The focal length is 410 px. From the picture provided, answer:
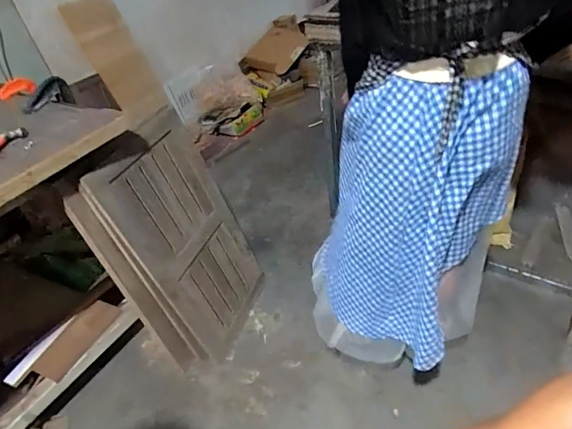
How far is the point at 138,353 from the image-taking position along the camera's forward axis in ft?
4.649

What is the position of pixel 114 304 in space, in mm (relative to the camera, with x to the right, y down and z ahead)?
(-603, 318, 1433)

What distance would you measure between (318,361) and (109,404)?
681 millimetres

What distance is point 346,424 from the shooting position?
1188 mm

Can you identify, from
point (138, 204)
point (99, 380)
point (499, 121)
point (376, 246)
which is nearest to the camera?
point (499, 121)

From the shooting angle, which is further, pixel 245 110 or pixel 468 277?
pixel 245 110

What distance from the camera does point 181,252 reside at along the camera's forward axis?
3.962ft

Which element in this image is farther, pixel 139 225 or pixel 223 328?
pixel 223 328

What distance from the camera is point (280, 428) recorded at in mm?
1205

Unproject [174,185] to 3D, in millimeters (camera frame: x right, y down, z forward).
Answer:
(-333, -88, 1217)

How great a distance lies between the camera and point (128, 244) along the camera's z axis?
107.2cm

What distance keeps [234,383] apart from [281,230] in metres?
0.725

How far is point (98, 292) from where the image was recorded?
4.604ft

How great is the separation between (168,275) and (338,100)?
85.5 cm

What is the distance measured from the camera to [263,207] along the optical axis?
6.347 ft

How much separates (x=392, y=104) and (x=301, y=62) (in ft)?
5.629

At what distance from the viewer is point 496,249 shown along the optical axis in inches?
63.97

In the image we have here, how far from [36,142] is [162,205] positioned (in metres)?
0.380

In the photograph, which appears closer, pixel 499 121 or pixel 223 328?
pixel 499 121

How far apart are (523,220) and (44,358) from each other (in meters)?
1.764

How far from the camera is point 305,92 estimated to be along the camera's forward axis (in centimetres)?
252.6

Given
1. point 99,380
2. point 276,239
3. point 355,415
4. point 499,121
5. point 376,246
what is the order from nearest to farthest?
point 499,121
point 376,246
point 355,415
point 99,380
point 276,239

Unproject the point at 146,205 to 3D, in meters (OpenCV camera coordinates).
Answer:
(-0.385, -0.025, 1.124)
